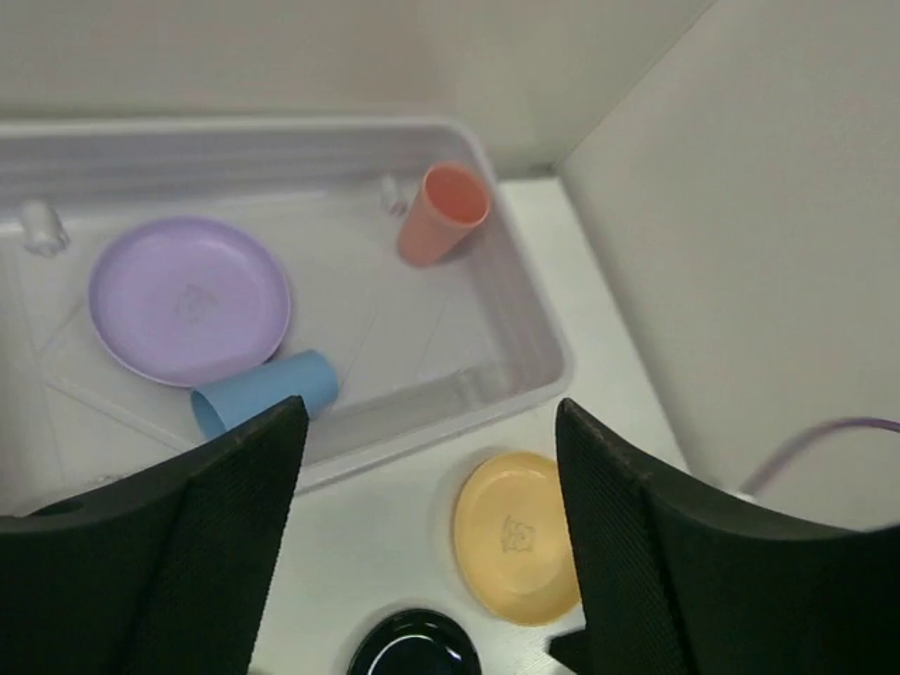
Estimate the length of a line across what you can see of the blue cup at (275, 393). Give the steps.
Actual size ≈ 14.4 cm
Edge pixels: (196, 417), (335, 376)
Apparent size = √((335 − 196)² + (417 − 376)²) = 145 px
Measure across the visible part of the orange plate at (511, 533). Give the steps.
Actual size ≈ 19.2 cm
Edge pixels: (496, 457), (526, 624)
Apparent size = √((526 − 496)² + (624 − 457)²) = 170 px
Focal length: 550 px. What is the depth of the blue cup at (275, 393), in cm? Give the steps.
Distance = focal length × actual size / apparent size = 550 × 14.4 / 145 = 54.6 cm
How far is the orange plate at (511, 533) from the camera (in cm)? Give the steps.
Distance = focal length × actual size / apparent size = 550 × 19.2 / 170 = 62.1 cm
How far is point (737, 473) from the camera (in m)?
0.797
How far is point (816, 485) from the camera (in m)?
0.706
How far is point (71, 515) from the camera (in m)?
0.070
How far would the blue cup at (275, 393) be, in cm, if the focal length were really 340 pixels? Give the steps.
Distance = focal length × actual size / apparent size = 340 × 14.4 / 145 = 33.8 cm
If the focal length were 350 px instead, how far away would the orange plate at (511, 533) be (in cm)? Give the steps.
Distance = focal length × actual size / apparent size = 350 × 19.2 / 170 = 39.5 cm
